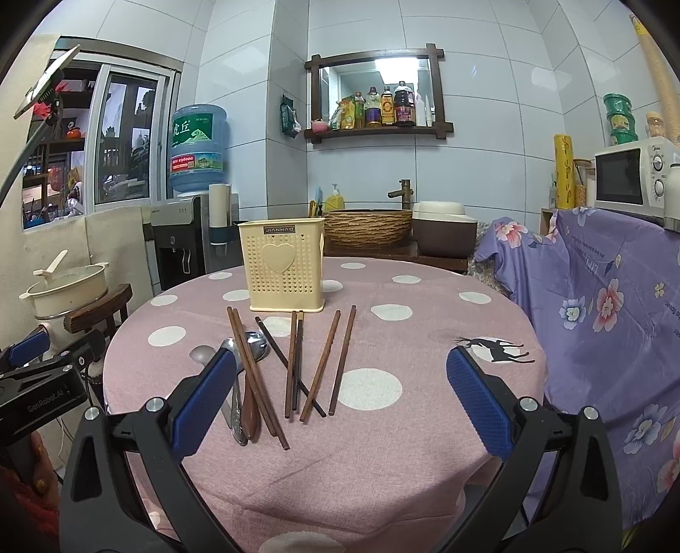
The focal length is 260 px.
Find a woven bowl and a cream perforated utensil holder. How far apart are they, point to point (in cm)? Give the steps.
Woven bowl: at (362, 229), depth ≈ 92.5 cm
Cream perforated utensil holder: at (281, 250), depth ≈ 41.2 cm
Difference across the image ≈ 21.1 cm
Depth difference = 92.5 - 41.2 = 51.3 cm
Straight-line distance = sqrt(difference across the image^2 + depth difference^2) = sqrt(21.1^2 + 51.3^2) = 55.5 cm
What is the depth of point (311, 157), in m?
1.34
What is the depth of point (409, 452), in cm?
16.5
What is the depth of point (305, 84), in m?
1.20
